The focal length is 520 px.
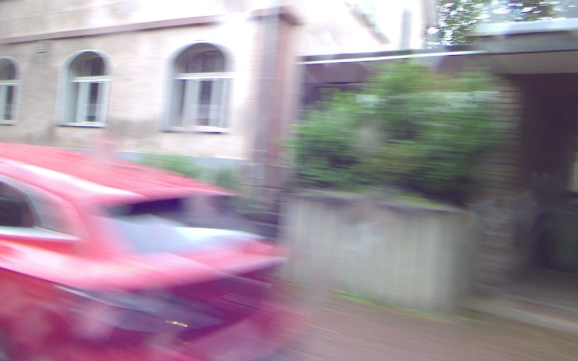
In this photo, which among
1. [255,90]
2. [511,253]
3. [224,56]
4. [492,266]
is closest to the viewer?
[492,266]

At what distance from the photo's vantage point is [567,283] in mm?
8799

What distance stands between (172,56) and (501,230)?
680 cm

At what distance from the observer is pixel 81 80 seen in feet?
39.7

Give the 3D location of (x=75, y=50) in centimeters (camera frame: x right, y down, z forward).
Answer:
(-509, -299, 1188)

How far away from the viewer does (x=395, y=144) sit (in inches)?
287

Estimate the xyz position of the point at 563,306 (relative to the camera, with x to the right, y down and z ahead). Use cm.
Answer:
(357, 160, 746)

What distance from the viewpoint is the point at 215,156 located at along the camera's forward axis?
10.0 m

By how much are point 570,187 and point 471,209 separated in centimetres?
790

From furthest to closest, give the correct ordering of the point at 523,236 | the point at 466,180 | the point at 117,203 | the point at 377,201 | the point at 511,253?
the point at 523,236 → the point at 511,253 → the point at 466,180 → the point at 377,201 → the point at 117,203

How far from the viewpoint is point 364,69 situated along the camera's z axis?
9.68m

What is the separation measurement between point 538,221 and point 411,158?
14.7 ft

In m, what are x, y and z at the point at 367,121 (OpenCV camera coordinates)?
(1.11, -0.83, 7.82)

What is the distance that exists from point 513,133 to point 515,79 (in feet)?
2.40

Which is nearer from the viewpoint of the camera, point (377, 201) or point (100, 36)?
point (377, 201)

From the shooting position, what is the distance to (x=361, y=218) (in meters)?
6.80

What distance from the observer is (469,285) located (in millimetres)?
7267

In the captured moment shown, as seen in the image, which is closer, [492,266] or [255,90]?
[492,266]

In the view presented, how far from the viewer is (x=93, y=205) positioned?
249cm

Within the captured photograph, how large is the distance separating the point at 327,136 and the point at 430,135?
1.46 m

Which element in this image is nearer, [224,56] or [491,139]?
[491,139]

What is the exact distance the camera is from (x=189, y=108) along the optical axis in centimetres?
1071

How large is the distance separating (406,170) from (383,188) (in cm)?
40
